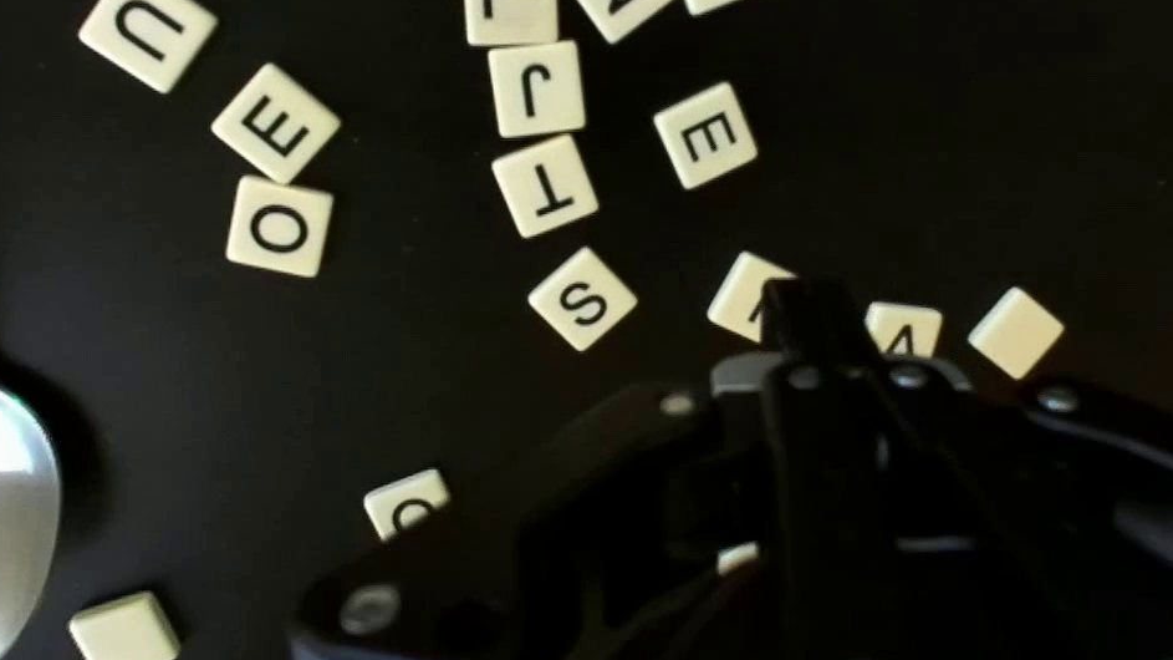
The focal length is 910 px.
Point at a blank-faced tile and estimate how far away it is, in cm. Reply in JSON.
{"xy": [1018, 331], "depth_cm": 23.6}
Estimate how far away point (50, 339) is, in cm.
19.6
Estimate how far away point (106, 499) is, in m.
0.21
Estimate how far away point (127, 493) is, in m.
0.21
